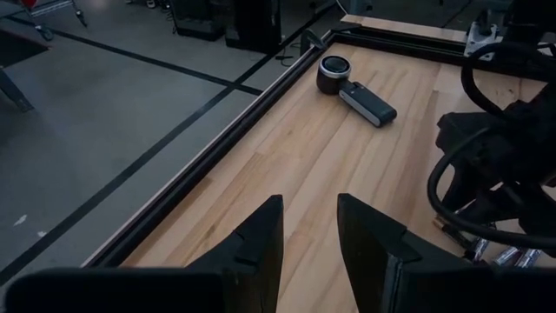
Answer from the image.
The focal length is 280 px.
What distance is the black-and-copper Duracell battery located at (532,257) from the camera at? I need it in cm. 29.7
Is it a move to the right to line the TCP up with the black-and-copper Duracell battery located at (532,257)? yes
